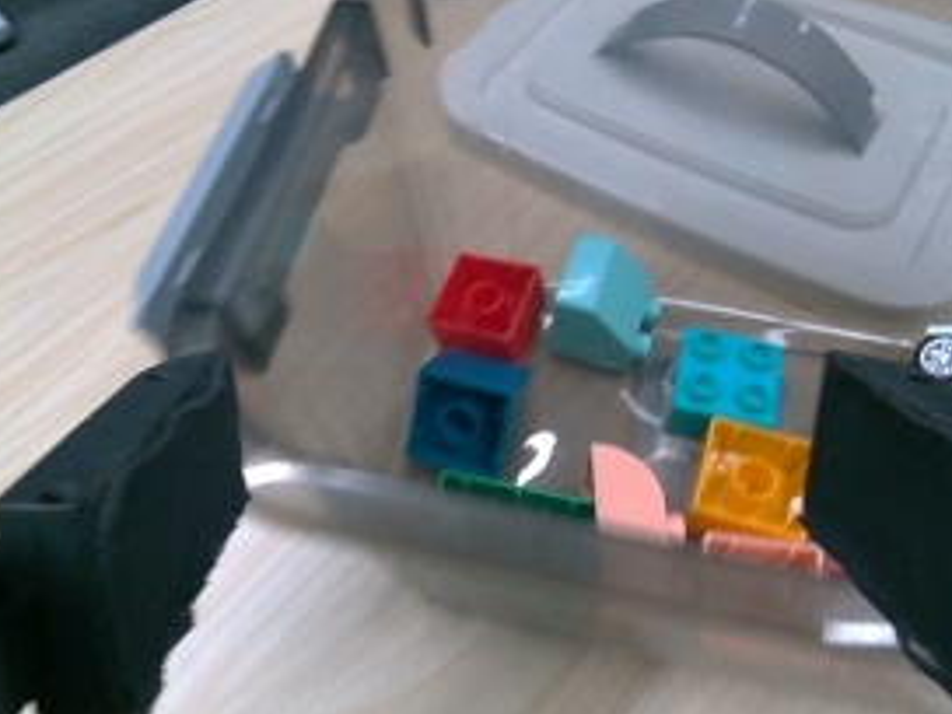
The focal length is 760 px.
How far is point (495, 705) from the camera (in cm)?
22.4
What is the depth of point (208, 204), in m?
0.180
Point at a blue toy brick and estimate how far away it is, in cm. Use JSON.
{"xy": [470, 386], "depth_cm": 24.9}
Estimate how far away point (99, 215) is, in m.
0.337
